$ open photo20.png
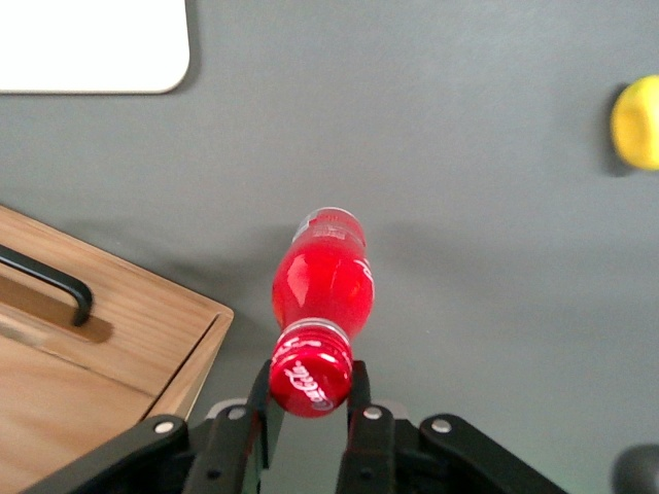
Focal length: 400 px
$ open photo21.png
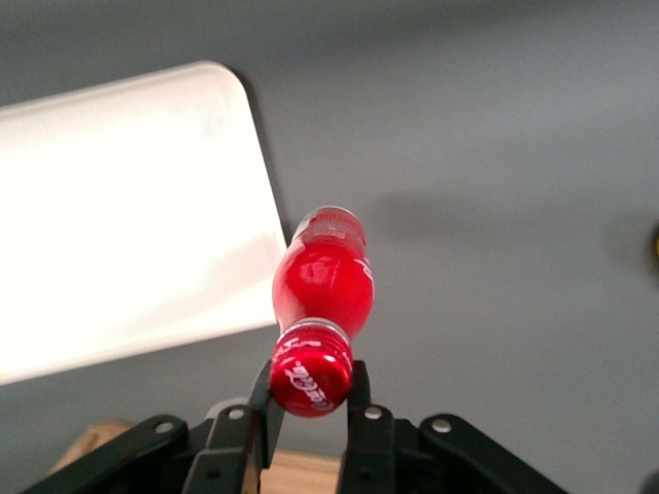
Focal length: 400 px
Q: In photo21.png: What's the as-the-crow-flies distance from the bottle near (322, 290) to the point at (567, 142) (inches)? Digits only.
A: 14.2
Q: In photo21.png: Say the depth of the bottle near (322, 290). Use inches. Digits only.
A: 6.8
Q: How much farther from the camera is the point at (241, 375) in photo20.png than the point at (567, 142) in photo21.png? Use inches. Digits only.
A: 2.6
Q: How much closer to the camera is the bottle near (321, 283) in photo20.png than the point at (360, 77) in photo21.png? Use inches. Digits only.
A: 7.7
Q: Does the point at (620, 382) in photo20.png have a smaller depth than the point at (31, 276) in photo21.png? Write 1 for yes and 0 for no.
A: 0
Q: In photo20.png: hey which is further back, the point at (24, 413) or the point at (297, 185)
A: point at (297, 185)
